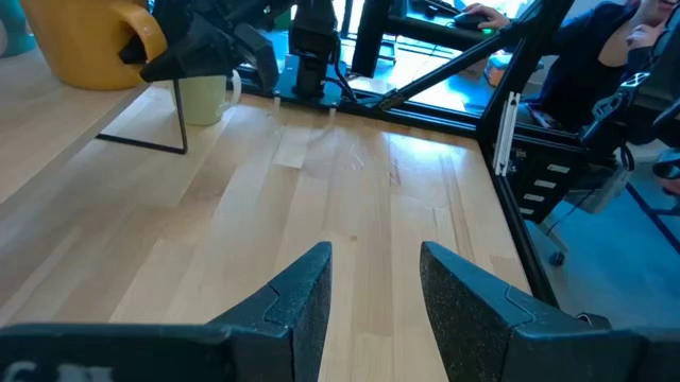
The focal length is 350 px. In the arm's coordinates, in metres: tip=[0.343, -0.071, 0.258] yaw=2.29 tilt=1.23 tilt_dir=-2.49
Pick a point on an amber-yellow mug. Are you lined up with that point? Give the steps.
Amber-yellow mug: at (83, 28)
Spot straight below the gripper: below the image
Gap right in the image ≈ -0.236 m
Gap up in the image ≈ 0.250 m
Image right, in the arm's axes = (cos(yaw), sin(yaw)) = (cos(2.29), sin(2.29)) = (-0.659, 0.752)
Image up, in the arm's axes = (-sin(yaw), cos(yaw)) = (-0.752, -0.659)
Move = gap right * image right + gap up * image up = -0.236 * (-0.659, 0.752) + 0.250 * (-0.752, -0.659) = (-0.032, -0.342) m
Goal = tip + move = (0.343, -0.071) + (-0.032, -0.342) = (0.311, -0.413) m
Distance to move = sqrt((-0.032)^2 + (-0.342)^2) = 0.343 m
Lined up (within 0.02 m)? 0.343 >= 0.02, so no
